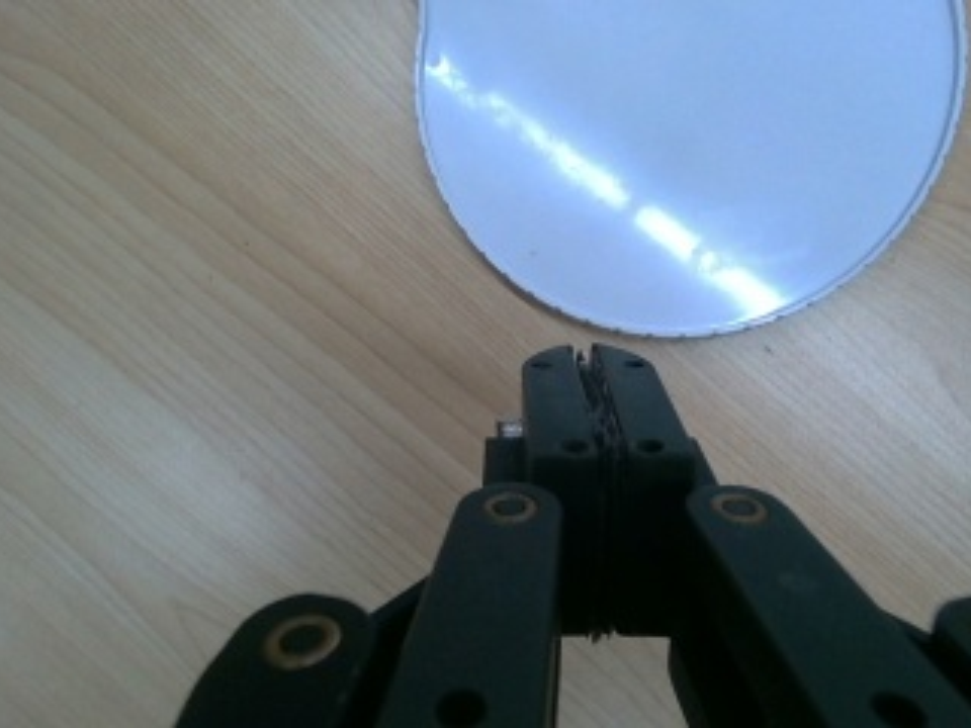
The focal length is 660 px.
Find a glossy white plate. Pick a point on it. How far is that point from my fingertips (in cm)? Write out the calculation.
Where the fingertips would meet: at (579, 401), depth ≈ 11.2 cm
Glossy white plate: at (687, 150), depth ≈ 21.0 cm
Ahead = object depth - fingertip depth = 21.0 - 11.2 = 9.8 cm
Right of the fingertips ≈ 4.2 cm
Down from the fingertips ≈ -7.4 cm
Total distance = √(ahead² + right² + down²) = √(9.8² + 4.2² + (-7.4)²) = 13.0 cm
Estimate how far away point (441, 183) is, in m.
0.21
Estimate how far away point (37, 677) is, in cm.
25.1
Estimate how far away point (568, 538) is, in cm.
8.3
